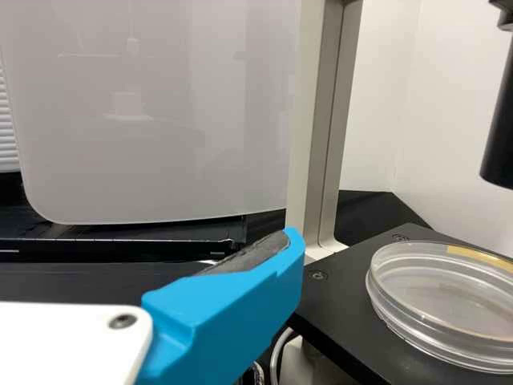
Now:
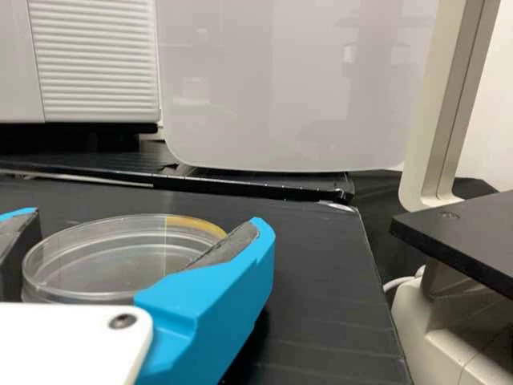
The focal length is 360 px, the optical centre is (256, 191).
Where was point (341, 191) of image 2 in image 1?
[232, 241]
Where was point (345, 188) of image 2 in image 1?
[237, 236]
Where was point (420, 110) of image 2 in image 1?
[293, 159]
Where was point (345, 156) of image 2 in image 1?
[236, 198]
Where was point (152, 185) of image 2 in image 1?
[18, 251]
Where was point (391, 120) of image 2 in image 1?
[277, 161]
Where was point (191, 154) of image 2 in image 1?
[59, 211]
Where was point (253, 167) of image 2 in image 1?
[138, 219]
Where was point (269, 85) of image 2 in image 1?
[146, 132]
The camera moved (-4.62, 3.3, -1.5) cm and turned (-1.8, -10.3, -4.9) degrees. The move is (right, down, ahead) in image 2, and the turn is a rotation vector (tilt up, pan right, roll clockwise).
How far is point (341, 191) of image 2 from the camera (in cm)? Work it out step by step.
In image 1: (232, 241)
Lens distortion: small
Without the rotation = (232, 241) rotated by (1.8, 10.3, 4.9) degrees = (293, 230)
Parallax in x = 293 − 341 = -48 px
Pixels from centre = 293 − 256 = 37 px
Depth = (focal length × move right − pixels from centre × move ahead) ÷ parallax = (360 × (-4.62) − 37 × (-1.5)) ÷ (-48) = (-1663.2 − (-55.5)) ÷ (-48) = -1607.7 ÷ (-48) = 33.5 cm
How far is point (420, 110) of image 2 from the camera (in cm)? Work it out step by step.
In image 1: (293, 159)
Lens distortion: small
Without the rotation = (293, 159) rotated by (1.8, 10.3, 4.9) degrees = (364, 152)
Parallax in x = 364 − 420 = -56 px
Pixels from centre = 364 − 256 = 108 px
Depth = (focal length × move right − pixels from centre × move ahead) ÷ parallax = (360 × (-4.62) − 108 × (-1.5)) ÷ (-56) = (-1663.2 − (-162)) ÷ (-56) = -1501.2 ÷ (-56) = 26.8 cm
